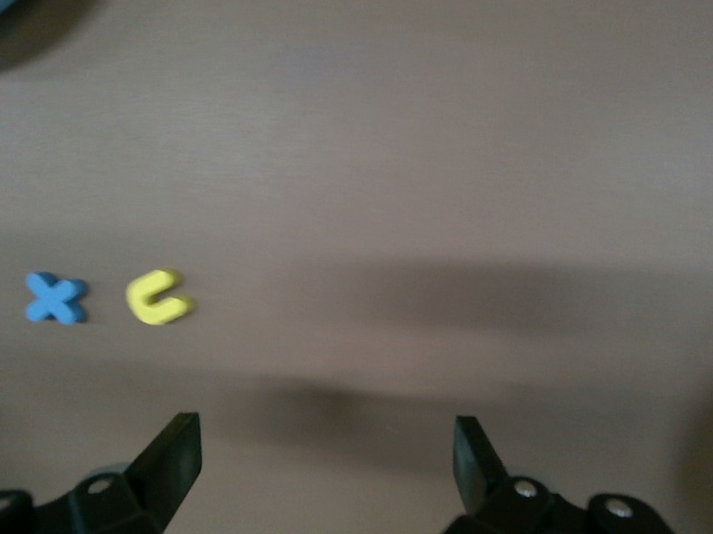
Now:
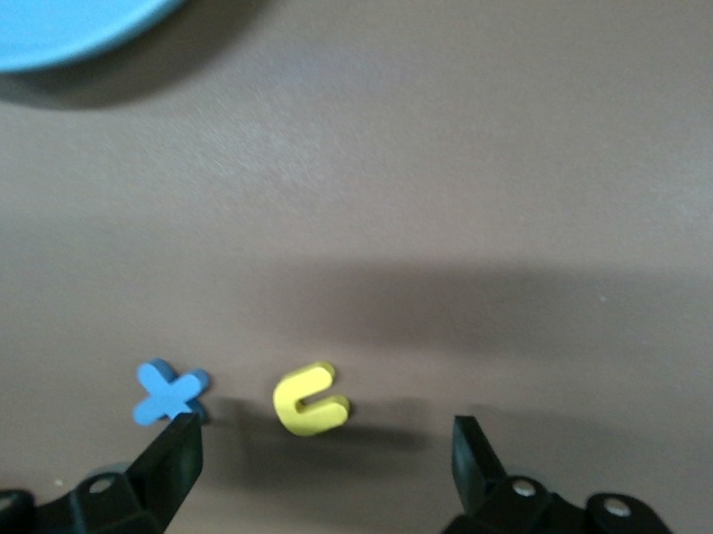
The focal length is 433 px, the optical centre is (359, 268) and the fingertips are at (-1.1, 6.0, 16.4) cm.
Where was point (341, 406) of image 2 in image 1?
[183, 302]
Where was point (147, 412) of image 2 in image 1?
[36, 311]
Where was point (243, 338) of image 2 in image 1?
[107, 253]
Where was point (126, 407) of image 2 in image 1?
[19, 307]
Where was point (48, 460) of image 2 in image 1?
out of view
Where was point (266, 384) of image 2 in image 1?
[128, 288]
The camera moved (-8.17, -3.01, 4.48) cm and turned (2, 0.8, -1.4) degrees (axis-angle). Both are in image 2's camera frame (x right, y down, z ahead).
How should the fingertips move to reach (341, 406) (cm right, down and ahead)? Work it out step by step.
In image 1: (183, 302)
Lens distortion: small
Without the rotation = (183, 302) rotated by (-2, -0.8, 1.4) degrees = (174, 313)
Shift in x = 174 - 341 = -167 px
Pixels from centre = 174 - 359 = -185 px
Depth = (focal length * move right - pixels from centre * move ahead) / shift = (433 * (-8.17) - (-185) * 4.48) / (-167) = (-3537.61 - (-828.8)) / (-167) = -2708.81 / (-167) = 16.2 cm
Right of the camera = (x - centre x) * depth / focal length = (341 - 359) * 16.2 / 433 = -0.7 cm
Down from the camera = (y - centre y) * depth / focal length = (406 - 268) * 16.2 / 433 = 5.2 cm
From the fingertips = (right, down, depth) - fingertips = (-0.7, 5.2, 16.2) - (-1.1, 6.0, 16.4) = (0.4, -0.8, -0.2) cm
Between the fingers? yes
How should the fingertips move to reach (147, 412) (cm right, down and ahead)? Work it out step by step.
In image 1: (36, 311)
Lens distortion: small
Without the rotation = (36, 311) rotated by (-2, -0.8, 1.4) degrees = (24, 319)
Shift in x = 24 - 147 = -123 px
Pixels from centre = 24 - 359 = -335 px
Depth = (focal length * move right - pixels from centre * move ahead) / shift = (433 * (-8.17) - (-335) * 4.48) / (-123) = (-3537.61 - (-1500.8)) / (-123) = -2036.81 / (-123) = 16.6 cm
Right of the camera = (x - centre x) * depth / focal length = (147 - 359) * 16.6 / 433 = -8.1 cm
Down from the camera = (y - centre y) * depth / focal length = (412 - 268) * 16.6 / 433 = 5.5 cm
From the fingertips = (right, down, depth) - fingertips = (-8.1, 5.5, 16.6) - (-1.1, 6.0, 16.4) = (-7.0, -0.5, 0.2) cm
Between the fingers? no
